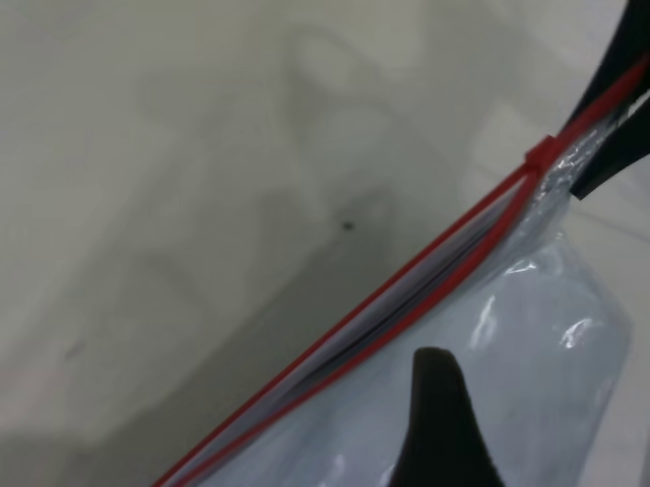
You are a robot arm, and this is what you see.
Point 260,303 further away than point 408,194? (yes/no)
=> No.
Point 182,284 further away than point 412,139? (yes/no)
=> No.
